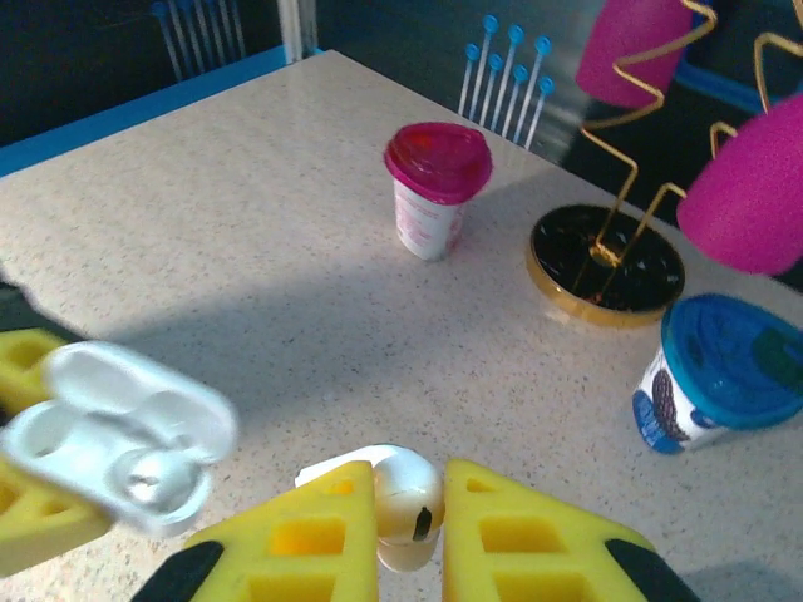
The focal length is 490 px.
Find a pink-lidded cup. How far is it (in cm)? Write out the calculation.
Location: (434, 188)
Opposite edges: (430, 121), (453, 241)
Apparent size = √((453 − 430)² + (241 − 121)²) = 122 px
Actual size ≈ 11.2 cm
Distance from the camera = focal length × actual size ÷ apparent size = 490 × 11.2 ÷ 122 = 45.0 cm
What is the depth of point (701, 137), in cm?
49.2
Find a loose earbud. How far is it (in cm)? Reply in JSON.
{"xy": [399, 487], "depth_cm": 8.6}
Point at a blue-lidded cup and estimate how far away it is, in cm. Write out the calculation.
Location: (718, 376)
Opposite edges: (717, 294), (717, 437)
Apparent size = 437 − 294 = 143 px
Actual size ≈ 9.9 cm
Distance from the camera = focal length × actual size ÷ apparent size = 490 × 9.9 ÷ 143 = 33.9 cm
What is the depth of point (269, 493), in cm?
34.6
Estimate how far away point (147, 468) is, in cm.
14.0
